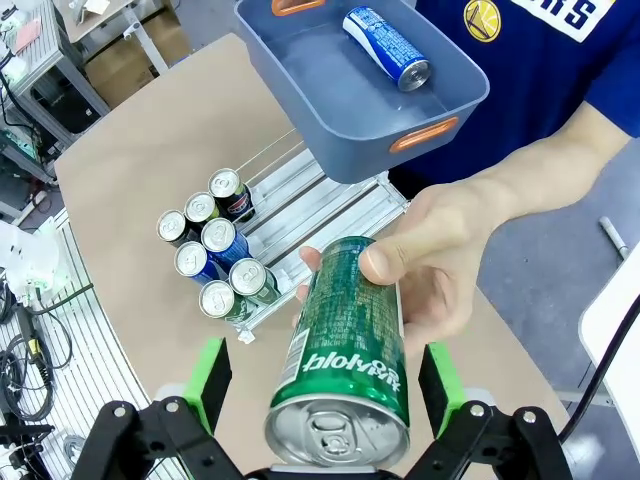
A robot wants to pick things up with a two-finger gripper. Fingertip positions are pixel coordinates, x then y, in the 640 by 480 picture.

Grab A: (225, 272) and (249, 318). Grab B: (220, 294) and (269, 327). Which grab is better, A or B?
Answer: A

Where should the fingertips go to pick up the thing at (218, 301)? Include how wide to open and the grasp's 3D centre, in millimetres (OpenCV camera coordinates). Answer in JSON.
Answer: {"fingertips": [[202, 320], [222, 272]], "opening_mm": 78, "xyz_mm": [-157, 69, 509]}

